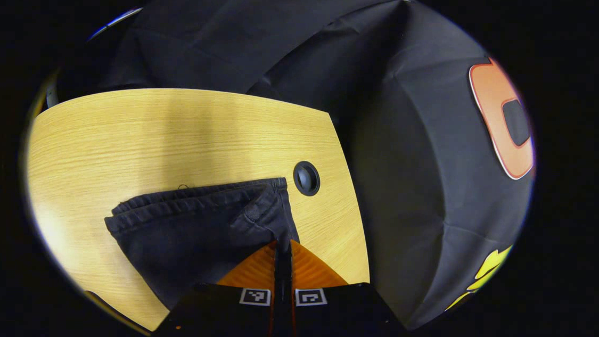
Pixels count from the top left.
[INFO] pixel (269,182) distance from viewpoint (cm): 17.4
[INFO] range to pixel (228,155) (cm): 15.7
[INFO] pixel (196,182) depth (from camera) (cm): 12.7
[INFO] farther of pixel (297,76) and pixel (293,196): pixel (297,76)
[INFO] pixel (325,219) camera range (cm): 22.2
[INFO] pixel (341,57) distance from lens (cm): 23.8
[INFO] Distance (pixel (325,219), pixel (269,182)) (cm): 10.4
